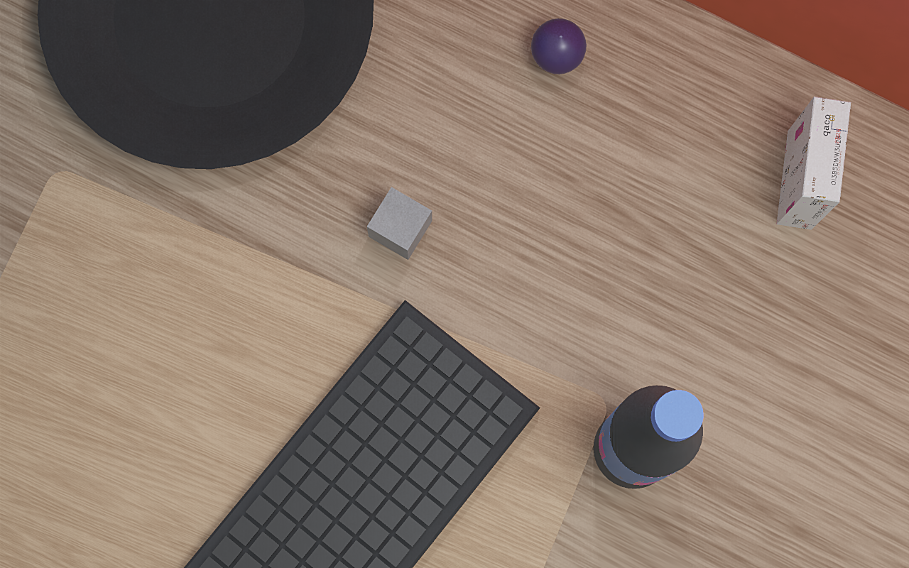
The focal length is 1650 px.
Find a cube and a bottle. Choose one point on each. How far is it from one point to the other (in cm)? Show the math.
Cube: pixel (399, 223), depth ≈ 123.4 cm
Bottle: pixel (649, 437), depth ≈ 105.6 cm
Gap across the image ≈ 21.9 cm
Depth gap = 123.4 - 105.6 = 17.8 cm
Distance = √(gap across the image² + depth gap²) = √(21.9² + 17.8²) = 28.2 cm
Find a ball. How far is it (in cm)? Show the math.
Position in the image: (558, 46)
Edge pixels: (558, 18), (558, 74)
Size in the image = 74 - 18 = 56 px
Actual size ≈ 4.2 cm
Distance from the camera = focal length · actual size / size in the image = 1650 · 4.2 / 56 = 123.8 cm
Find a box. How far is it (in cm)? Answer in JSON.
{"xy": [814, 163], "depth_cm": 119.0}
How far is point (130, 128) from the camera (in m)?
1.264
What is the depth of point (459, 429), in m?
1.223
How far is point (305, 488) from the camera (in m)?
1.214
